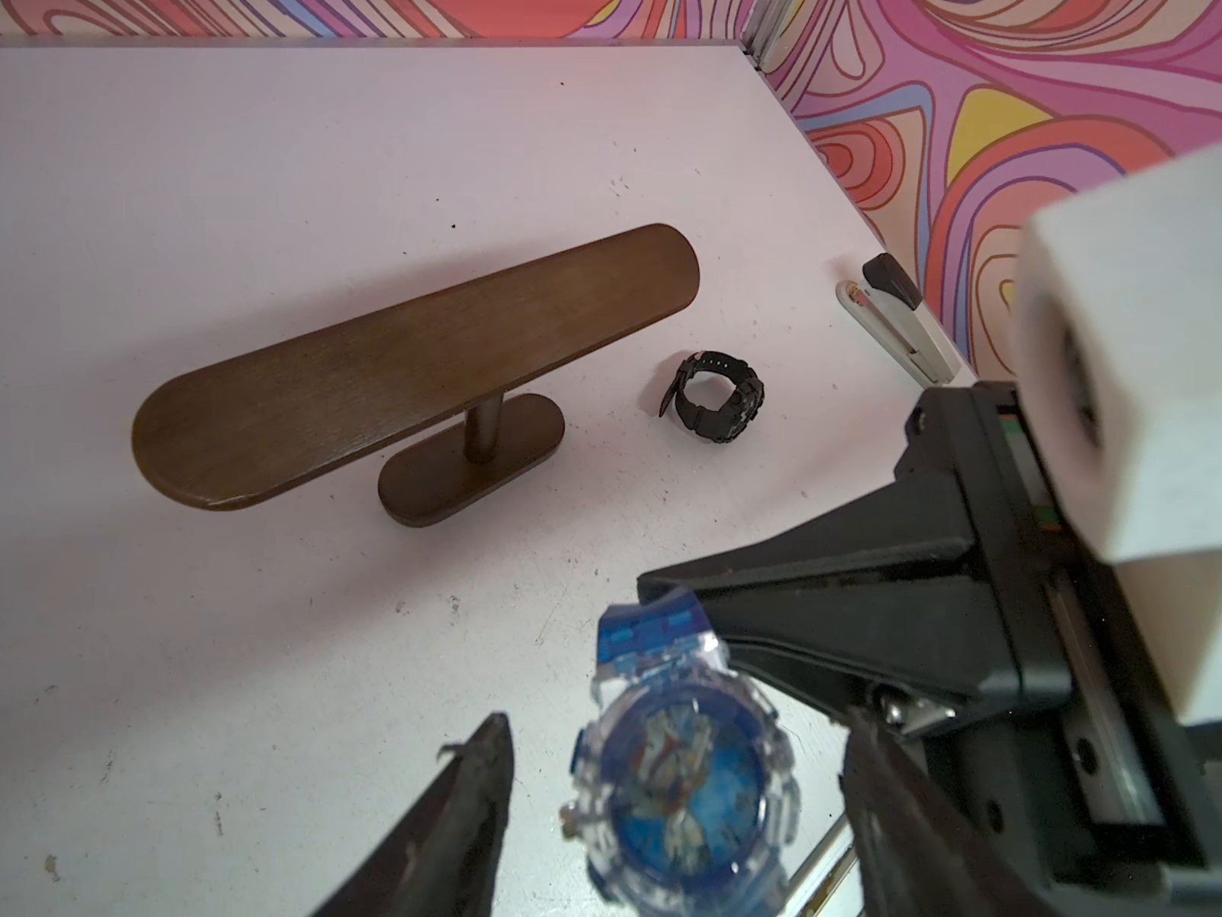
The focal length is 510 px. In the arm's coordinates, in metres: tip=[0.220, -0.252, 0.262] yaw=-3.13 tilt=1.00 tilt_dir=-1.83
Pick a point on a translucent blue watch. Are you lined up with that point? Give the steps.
Translucent blue watch: pixel (680, 782)
Spot straight below the gripper: (675, 740)
Error right in the image: about 0.000 m
Error up in the image: about -0.006 m
Image right, in the arm's axes = (cos(yaw), sin(yaw)) = (cos(-3.13), sin(-3.13)) = (-1.000, -0.012)
Image up, in the arm's axes = (-sin(yaw), cos(yaw)) = (0.012, -1.000)
Move = error right * image right + error up * image up = 0.000 * (-1.000, -0.012) + (-0.006) * (0.012, -1.000) = (0.000, 0.006) m
New position = tip + move = (0.220, -0.252) + (0.000, 0.006) = (0.220, -0.246) m
Distance to move = sqrt(0.000^2 + 0.006^2) = 0.006 m
Lined up (within 0.02 m)? 0.006 < 0.02, so yes
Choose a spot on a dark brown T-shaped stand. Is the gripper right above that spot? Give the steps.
Dark brown T-shaped stand: pixel (414, 365)
Spot straight below the gripper: (675, 740)
Error right in the image: about -0.073 m
Error up in the image: about 0.124 m
Image right, in the arm's axes = (cos(yaw), sin(yaw)) = (cos(-3.13), sin(-3.13)) = (-1.000, -0.012)
Image up, in the arm's axes = (-sin(yaw), cos(yaw)) = (0.012, -1.000)
Move = error right * image right + error up * image up = -0.073 * (-1.000, -0.012) + 0.124 * (0.012, -1.000) = (0.074, -0.123) m
New position = tip + move = (0.220, -0.252) + (0.074, -0.123) = (0.294, -0.375) m
Distance to move = sqrt(0.074^2 + (-0.123)^2) = 0.144 m
Lined up (within 0.02 m)? 0.144 >= 0.02, so no
